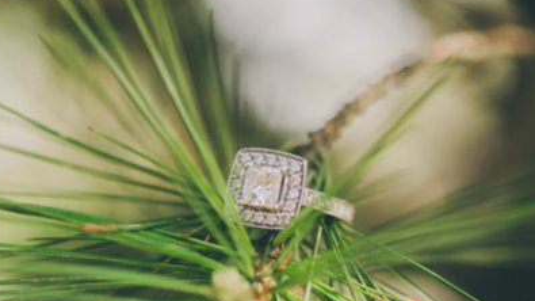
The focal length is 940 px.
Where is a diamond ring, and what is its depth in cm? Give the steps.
Pixel: (278, 189)
Endpoints: (229, 174), (352, 214)
Size in pixels = √((352 − 229)² + (214 − 174)²) = 129 px
Physical size ≈ 1.7 cm
Distance from the camera = focal length × physical size ÷ size in pixels = 940 × 1.7 ÷ 129 = 12.4 cm
